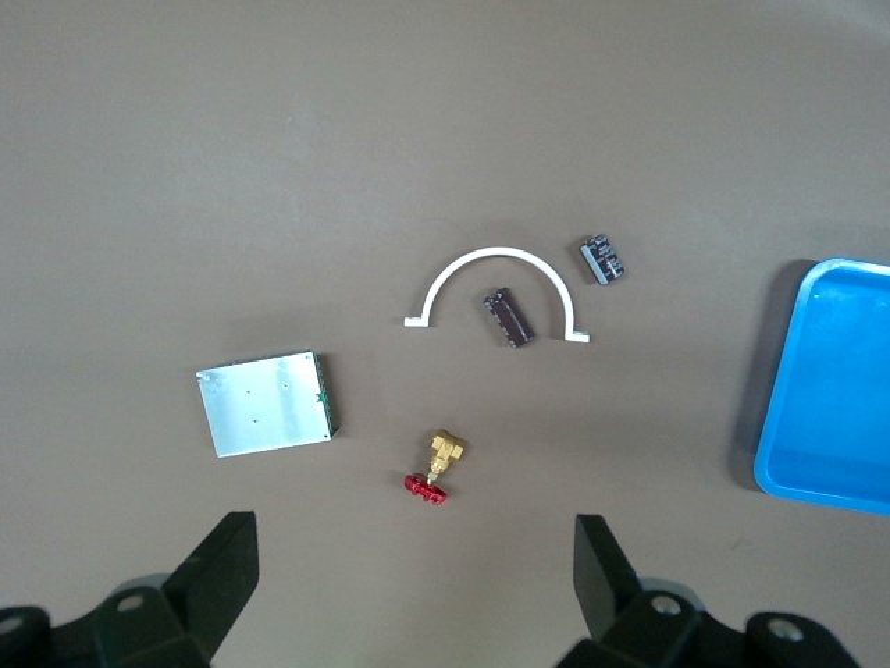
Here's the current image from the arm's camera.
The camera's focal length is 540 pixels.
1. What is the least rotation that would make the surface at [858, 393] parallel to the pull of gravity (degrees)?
89°
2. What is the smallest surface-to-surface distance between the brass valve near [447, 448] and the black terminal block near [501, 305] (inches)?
5 inches
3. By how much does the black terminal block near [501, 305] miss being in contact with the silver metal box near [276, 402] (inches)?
7 inches
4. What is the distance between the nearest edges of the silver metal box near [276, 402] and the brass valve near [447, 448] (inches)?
4 inches
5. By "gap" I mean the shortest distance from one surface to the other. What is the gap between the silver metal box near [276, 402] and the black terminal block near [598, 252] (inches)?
12 inches
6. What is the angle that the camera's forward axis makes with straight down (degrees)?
8°
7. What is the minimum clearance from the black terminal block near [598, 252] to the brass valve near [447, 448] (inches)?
9 inches
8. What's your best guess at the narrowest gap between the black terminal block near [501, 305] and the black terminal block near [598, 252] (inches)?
3 inches
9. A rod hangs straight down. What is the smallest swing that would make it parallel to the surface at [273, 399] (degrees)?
89°
